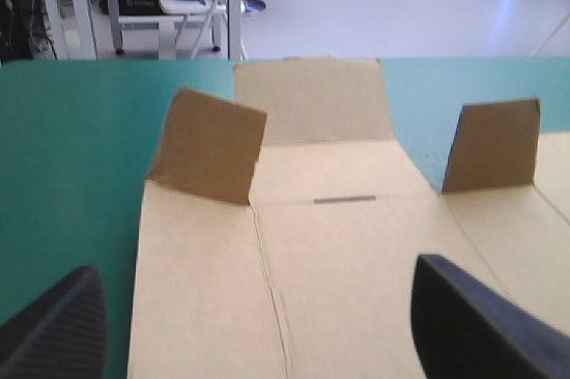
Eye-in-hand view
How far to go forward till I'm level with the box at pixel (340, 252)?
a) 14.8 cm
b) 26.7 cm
b
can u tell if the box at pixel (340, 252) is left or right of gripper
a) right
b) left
a
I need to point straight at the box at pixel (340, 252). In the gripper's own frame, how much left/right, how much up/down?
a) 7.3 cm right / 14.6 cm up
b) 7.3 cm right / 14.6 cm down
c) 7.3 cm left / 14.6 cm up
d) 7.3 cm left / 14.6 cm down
b
